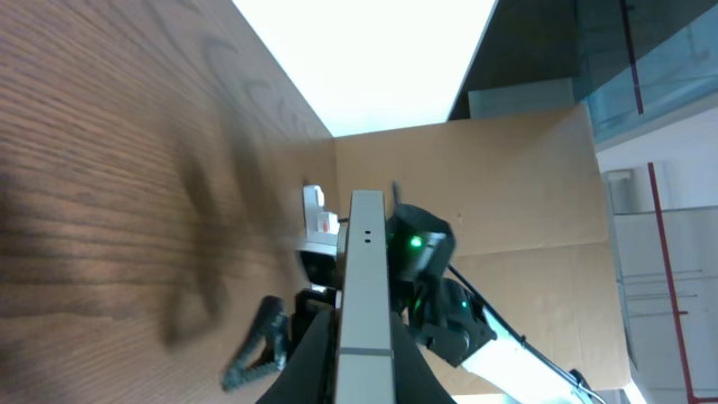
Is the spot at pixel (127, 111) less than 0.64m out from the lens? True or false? True.
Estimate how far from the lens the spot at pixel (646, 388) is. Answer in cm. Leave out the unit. 282.2
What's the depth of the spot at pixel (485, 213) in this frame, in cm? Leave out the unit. 108.8
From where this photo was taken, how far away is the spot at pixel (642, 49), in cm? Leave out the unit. 285.2
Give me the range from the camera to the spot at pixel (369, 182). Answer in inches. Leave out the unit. 45.2
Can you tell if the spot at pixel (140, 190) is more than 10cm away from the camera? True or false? True.
